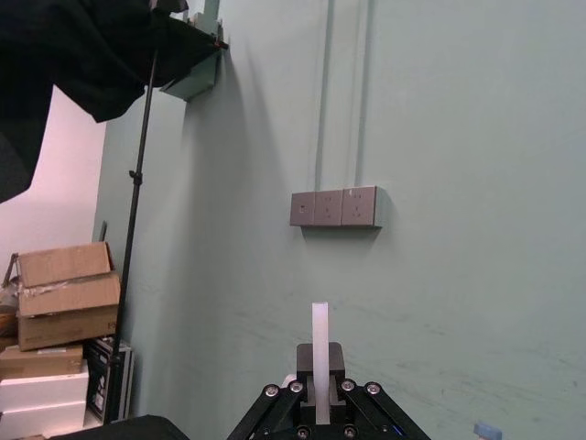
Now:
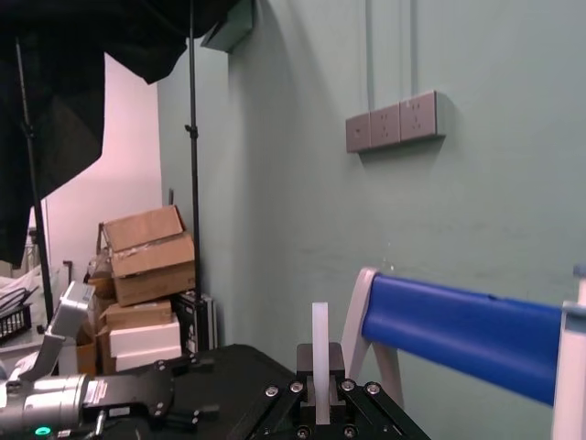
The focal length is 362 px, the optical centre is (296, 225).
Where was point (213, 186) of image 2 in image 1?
[151, 229]
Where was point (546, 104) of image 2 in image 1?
[467, 219]
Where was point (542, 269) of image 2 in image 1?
[456, 370]
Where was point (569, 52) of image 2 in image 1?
[487, 179]
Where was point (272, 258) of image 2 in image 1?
[203, 314]
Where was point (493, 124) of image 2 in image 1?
[424, 226]
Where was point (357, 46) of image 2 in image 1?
[310, 127]
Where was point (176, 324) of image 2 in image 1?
[85, 374]
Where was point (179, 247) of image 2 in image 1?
[103, 288]
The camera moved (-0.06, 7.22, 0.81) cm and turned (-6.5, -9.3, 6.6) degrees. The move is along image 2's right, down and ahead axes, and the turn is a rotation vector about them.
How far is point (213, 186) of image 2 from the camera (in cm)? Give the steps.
Match in image 1: (151, 229)
Lens distortion: small
Corrected for the turn = (151, 229) rotated by (6.5, 9.3, -6.6) degrees = (214, 201)
Shift in y = 201 - 186 = 15 px
Pixels from centre = 201 - 225 = -24 px
Depth = (focal length * move down - pixels from centre * move ahead) / shift = (362 * 7.22 - (-24) * 0.81) / 15 = (2613.64 - (-19.44)) / 15 = 2633.08 / 15 = 175.5 cm
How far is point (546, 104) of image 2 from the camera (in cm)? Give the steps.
Match in image 1: (467, 219)
Lens distortion: small
Corrected for the turn = (467, 219) rotated by (6.5, 9.3, -6.6) degrees = (544, 149)
Shift in y = 149 - 104 = 45 px
Pixels from centre = 149 - 225 = -76 px
Depth = (focal length * move down - pixels from centre * move ahead) / shift = (362 * 7.22 - (-76) * 0.81) / 45 = (2613.64 - (-61.56)) / 45 = 2675.2 / 45 = 59.4 cm
